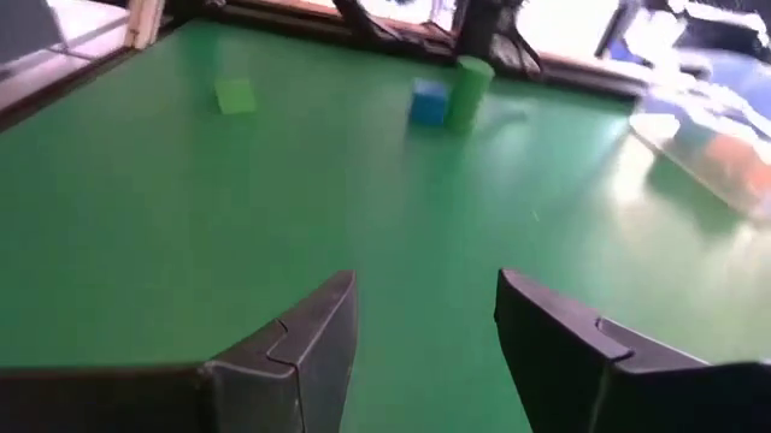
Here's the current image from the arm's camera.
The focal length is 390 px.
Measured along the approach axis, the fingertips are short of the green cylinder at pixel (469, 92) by 0.271 m.
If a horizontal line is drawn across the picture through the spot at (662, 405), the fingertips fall above it.
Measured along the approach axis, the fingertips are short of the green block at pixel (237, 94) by 0.256 m.
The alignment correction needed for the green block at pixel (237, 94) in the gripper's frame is 0.146 m to the left and 0.037 m up.
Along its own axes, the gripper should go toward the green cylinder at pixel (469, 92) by 0.057 m to the right and 0.038 m up.
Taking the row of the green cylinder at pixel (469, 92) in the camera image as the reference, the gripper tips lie below it.
